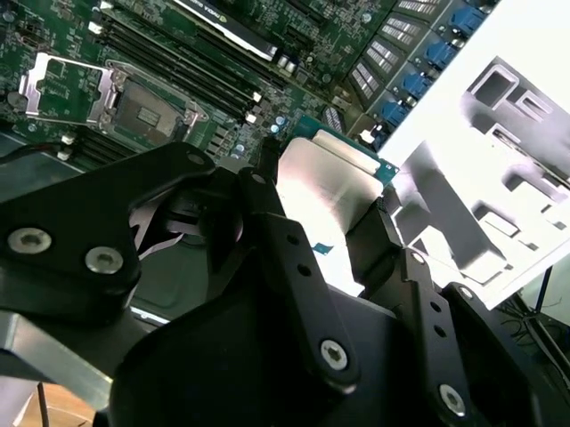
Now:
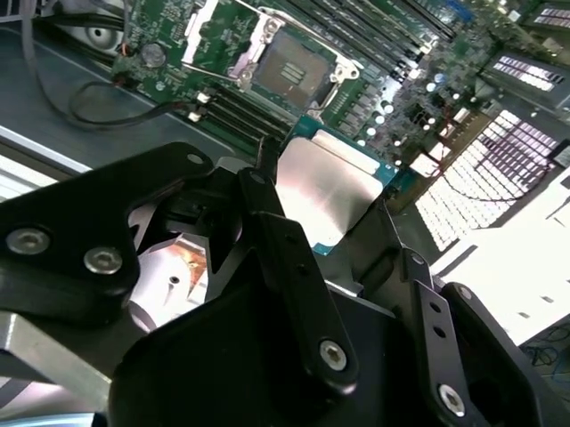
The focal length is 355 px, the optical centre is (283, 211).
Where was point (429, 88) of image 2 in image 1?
[274, 129]
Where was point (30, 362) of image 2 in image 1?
on the gripper
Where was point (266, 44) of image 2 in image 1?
[118, 91]
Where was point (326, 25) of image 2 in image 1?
[168, 76]
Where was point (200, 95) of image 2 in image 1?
[64, 137]
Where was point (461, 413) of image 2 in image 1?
on the gripper
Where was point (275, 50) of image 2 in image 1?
[128, 97]
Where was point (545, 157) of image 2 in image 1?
hidden
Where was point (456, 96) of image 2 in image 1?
hidden
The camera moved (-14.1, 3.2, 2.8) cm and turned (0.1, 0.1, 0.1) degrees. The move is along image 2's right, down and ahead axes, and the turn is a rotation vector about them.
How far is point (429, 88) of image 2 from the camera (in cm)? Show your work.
Match in image 1: (274, 129)
Lens distortion: small
With the camera's turn undone = (274, 129) rotated by (-0.1, -0.1, -0.1) degrees = (273, 130)
Parallax in x = 273 - 429 = -156 px
Pixels from centre = 273 - 283 = -10 px
Depth = (focal length * move right - pixels from centre * move ahead) / parallax = (355 * (-14.1) - (-10) * 2.8) / (-156) = (-5005.5 - (-28)) / (-156) = -4977.5 / (-156) = 31.9 cm
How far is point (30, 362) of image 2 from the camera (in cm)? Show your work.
Match in image 1: it moves with the camera, so can't triangulate
Depth by eye: about 6.3 cm
